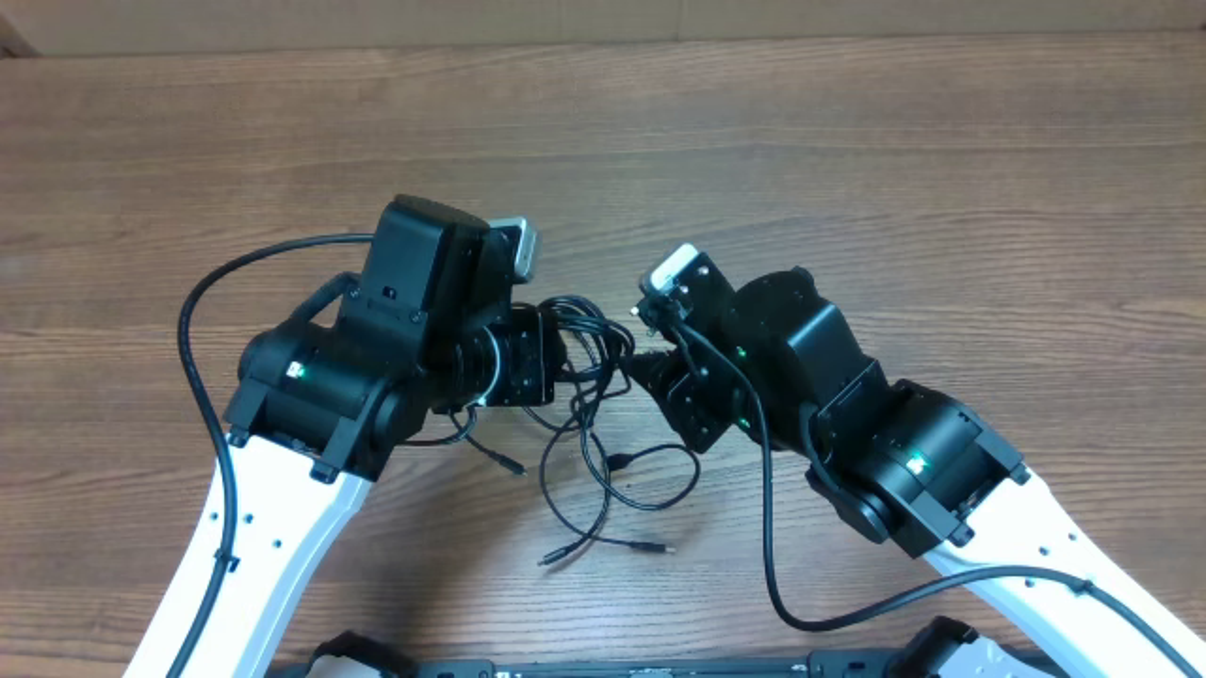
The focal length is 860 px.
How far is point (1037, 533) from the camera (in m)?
0.435
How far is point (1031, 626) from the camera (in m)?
0.446
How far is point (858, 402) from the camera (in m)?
0.491
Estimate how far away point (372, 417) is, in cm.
41.8
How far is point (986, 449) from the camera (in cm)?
45.4
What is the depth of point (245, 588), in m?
0.395
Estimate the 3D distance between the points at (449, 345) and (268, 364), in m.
0.121
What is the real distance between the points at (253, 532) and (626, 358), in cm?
32.7
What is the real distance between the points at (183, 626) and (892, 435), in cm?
36.4
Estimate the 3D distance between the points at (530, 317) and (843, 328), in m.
0.205
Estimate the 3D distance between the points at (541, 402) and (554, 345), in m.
0.097
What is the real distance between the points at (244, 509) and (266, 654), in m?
0.076
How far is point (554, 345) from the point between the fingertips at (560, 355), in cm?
2.1
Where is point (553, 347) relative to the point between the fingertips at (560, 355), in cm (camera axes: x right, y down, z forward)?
-0.5, -0.6, -2.3
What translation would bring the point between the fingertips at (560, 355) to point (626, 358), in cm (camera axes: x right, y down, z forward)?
5.1, 0.3, -1.1
